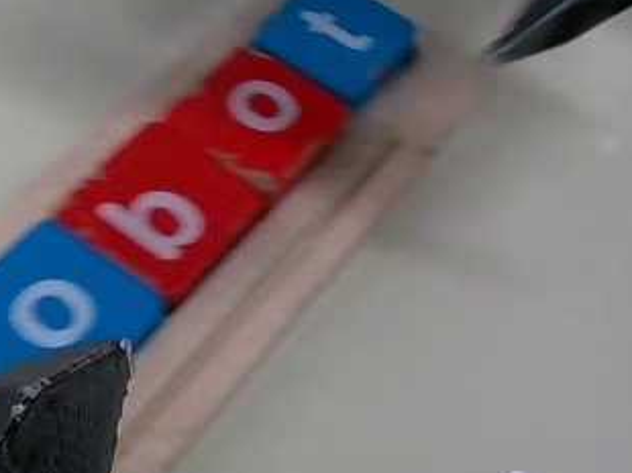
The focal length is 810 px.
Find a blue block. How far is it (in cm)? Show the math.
Location: (341, 37)
Edges: (285, 5), (394, 69)
Size in the image = √((394 - 285)² + (69 - 5)²) = 126 px
Real size ≈ 3.2 cm
Distance = focal length × real size / size in the image = 810 × 3.2 / 126 = 20.6 cm
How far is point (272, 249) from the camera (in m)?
0.174
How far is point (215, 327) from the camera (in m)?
0.164
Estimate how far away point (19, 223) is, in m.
0.173
